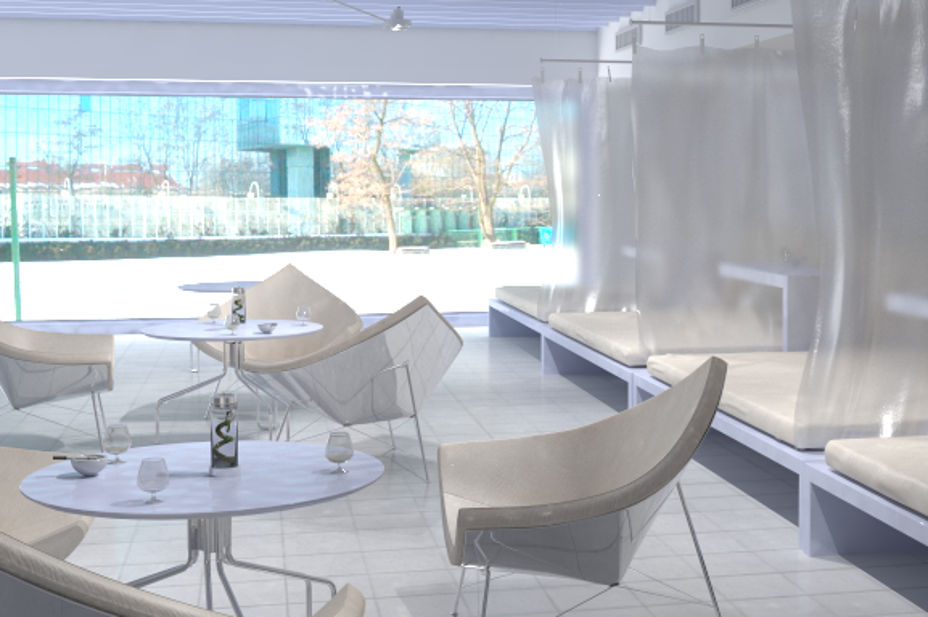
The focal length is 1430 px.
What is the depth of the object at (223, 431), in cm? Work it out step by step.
Opposite edges: (222, 392), (224, 469)
True size ≈ 18.0 cm
Size in the image = √((224 - 222)² + (469 - 392)²) = 77 px
Depth = focal length × true size / size in the image = 1430 × 18.0 / 77 = 334.3 cm
